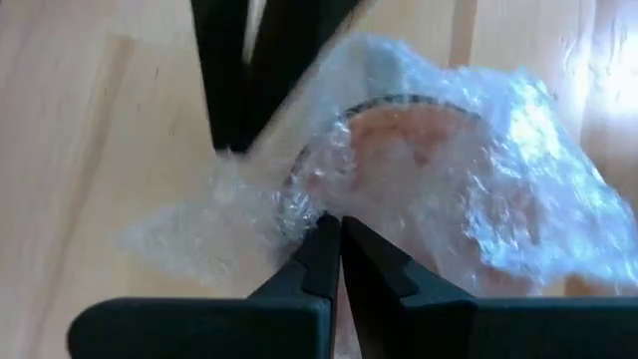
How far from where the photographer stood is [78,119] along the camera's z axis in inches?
7.25

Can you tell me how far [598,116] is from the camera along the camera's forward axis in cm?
22.9

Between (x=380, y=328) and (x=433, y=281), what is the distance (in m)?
0.015

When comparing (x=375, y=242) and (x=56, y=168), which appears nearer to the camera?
(x=375, y=242)

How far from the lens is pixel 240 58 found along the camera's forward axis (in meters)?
0.071

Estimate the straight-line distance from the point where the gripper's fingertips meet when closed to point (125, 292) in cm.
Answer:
14.8

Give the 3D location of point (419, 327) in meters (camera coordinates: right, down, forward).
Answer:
(0.015, 0.022, 0.049)

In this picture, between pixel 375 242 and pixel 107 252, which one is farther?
pixel 107 252

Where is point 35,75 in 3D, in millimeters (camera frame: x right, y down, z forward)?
(-162, -60, 183)

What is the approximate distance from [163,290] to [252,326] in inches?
6.96

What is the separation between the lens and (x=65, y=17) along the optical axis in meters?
0.187

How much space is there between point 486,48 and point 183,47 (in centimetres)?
19.9

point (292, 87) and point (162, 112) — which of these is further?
point (162, 112)

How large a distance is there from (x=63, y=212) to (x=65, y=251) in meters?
0.022

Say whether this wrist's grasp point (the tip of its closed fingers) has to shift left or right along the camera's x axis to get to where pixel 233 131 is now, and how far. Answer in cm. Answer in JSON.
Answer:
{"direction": "left", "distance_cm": 3.3}

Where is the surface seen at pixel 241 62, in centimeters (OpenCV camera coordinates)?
(-1.7, -2.6, 7.2)

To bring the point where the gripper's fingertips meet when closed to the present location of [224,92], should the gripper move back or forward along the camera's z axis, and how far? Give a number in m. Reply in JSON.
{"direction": "back", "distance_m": 0.033}

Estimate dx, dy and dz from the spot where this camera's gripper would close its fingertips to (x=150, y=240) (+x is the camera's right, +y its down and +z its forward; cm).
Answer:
(-10.7, 1.6, 7.5)

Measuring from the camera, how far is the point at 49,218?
0.179m

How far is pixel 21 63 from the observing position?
0.597 feet

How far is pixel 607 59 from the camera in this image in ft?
0.763

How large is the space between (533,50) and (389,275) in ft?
0.778

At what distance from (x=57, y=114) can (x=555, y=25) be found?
0.331 m

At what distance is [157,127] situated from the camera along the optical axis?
18.9 cm

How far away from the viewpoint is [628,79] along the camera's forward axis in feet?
0.767
